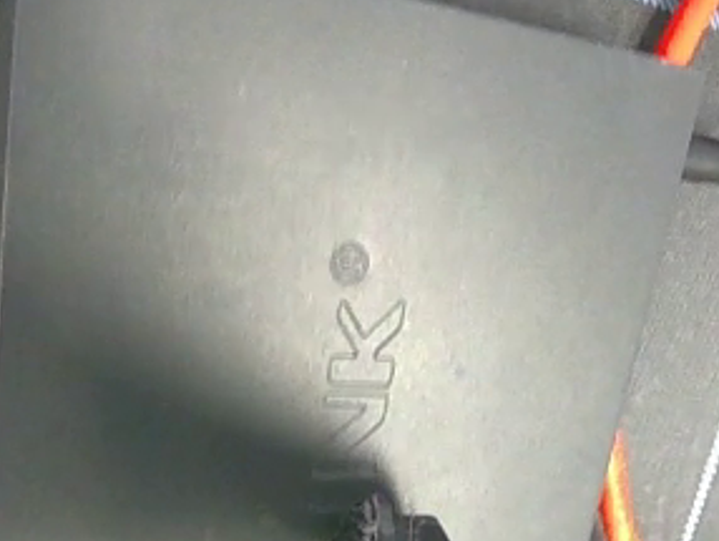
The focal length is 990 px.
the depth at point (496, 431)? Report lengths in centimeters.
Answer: Around 15.4 centimeters
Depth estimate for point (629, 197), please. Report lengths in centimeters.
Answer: Around 15.5 centimeters
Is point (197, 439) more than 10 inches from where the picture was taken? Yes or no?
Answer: No
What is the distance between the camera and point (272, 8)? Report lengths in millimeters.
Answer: Around 126 millimeters
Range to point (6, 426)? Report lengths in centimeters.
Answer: Around 12.8 centimeters
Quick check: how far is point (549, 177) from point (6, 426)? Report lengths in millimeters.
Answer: Around 83 millimeters
